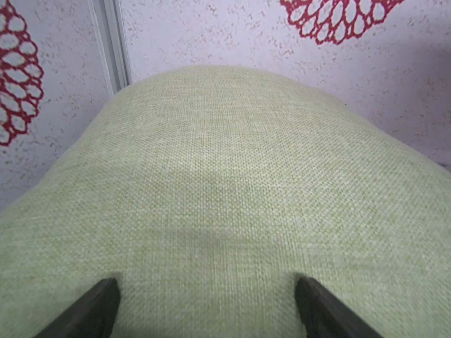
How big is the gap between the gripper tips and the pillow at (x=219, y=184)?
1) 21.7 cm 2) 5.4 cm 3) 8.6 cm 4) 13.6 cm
2
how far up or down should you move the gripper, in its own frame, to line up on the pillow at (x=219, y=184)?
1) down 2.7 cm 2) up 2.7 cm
2
